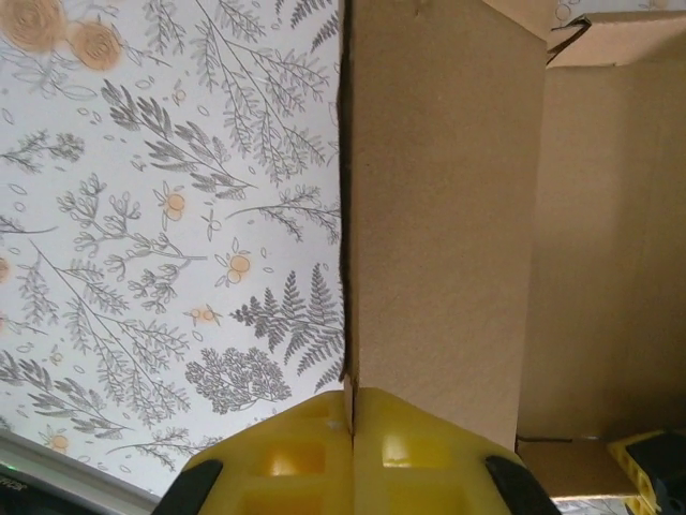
Which is the more distant of point (573,40) and point (300,294)?
Answer: Point (300,294).
What is the distance between point (573,40) and point (636,111), measured point to point, in cm?
Answer: 7.5 cm.
Check whether the distance from the camera to point (61,68) is below 16 cm.
Answer: No.
Tell me if point (119,104) is nearer to the camera than 12 cm.
Answer: No.
Please compute the straight-line distance between point (654,491) and point (123,55). (in cm)
Answer: 42.0 cm.
Estimate how far from the lens point (123,55) is. (in cm)
Answer: 25.6 cm.
